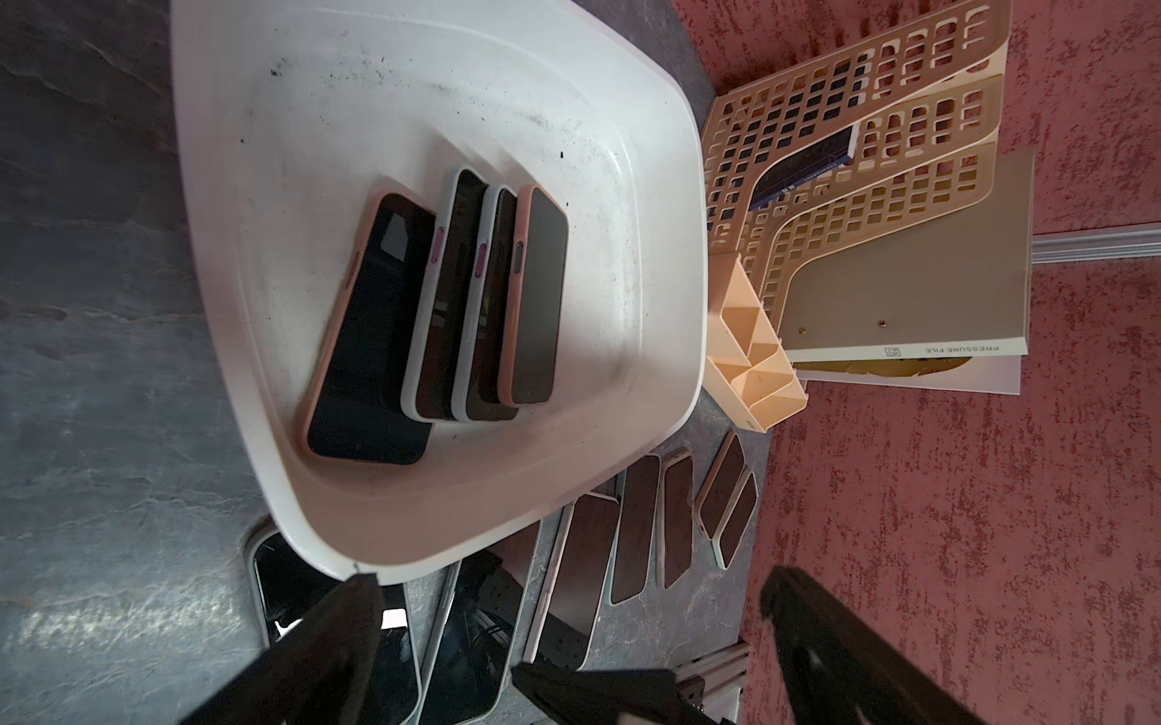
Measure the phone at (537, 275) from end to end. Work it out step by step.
Physical span ≈ 14.7 cm
Edge pixels: (523, 405), (546, 193)
Span in pixels = √((546 - 523)² + (405 - 193)²) = 213 px
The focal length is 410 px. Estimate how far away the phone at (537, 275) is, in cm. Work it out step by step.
Depth = focal length · physical span / span in pixels = 410 · 14.7 / 213 = 28.3 cm
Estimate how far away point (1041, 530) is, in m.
0.580
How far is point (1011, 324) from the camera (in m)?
0.371
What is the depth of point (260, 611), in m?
0.210
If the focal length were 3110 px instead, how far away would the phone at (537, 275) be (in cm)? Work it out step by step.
Depth = focal length · physical span / span in pixels = 3110 · 14.7 / 213 = 214.6 cm
